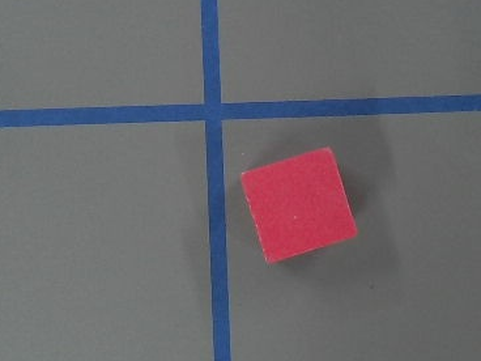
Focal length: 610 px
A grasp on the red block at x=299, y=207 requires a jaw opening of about 4.8 cm.
